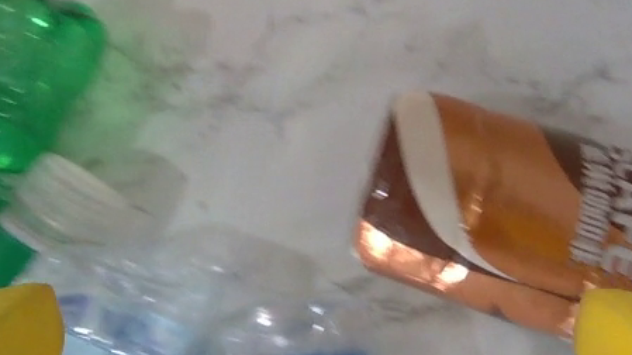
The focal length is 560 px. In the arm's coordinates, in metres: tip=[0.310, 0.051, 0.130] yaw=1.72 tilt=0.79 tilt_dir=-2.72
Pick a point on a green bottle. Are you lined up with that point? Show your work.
Green bottle: at (10, 62)
Where the gripper would land, going straight down: (405, 300)
Error right in the image ≈ -0.134 m
Error up in the image ≈ 0.083 m
Image right, in the arm's axes = (cos(yaw), sin(yaw)) = (cos(1.72), sin(1.72)) = (-0.149, 0.989)
Image up, in the arm's axes = (-sin(yaw), cos(yaw)) = (-0.989, -0.149)
Move = error right × image right + error up × image up = -0.134 × (-0.149, 0.989) + 0.083 × (-0.989, -0.149) = (-0.062, -0.145) m
New position = tip + move = (0.310, 0.051) + (-0.062, -0.145) = (0.248, -0.094) m
Distance to move = √((-0.062)² + (-0.145)²) = 0.158 m
Lined up (within 0.02 m)? 0.158 ≥ 0.02, so no
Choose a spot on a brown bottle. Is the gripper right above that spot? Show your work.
Brown bottle: at (501, 213)
Where the gripper would land, going straight down: (405, 300)
Error right in the image ≈ 0.034 m
Error up in the image ≈ 0.023 m
Image right, in the arm's axes = (cos(yaw), sin(yaw)) = (cos(1.72), sin(1.72)) = (-0.149, 0.989)
Image up, in the arm's axes = (-sin(yaw), cos(yaw)) = (-0.989, -0.149)
Move = error right × image right + error up × image up = 0.034 × (-0.149, 0.989) + 0.023 × (-0.989, -0.149) = (-0.028, 0.030) m
New position = tip + move = (0.310, 0.051) + (-0.028, 0.030) = (0.282, 0.081) m
Distance to move = √((-0.028)² + 0.030²) = 0.041 m
Lined up (within 0.02 m)? 0.041 ≥ 0.02, so no
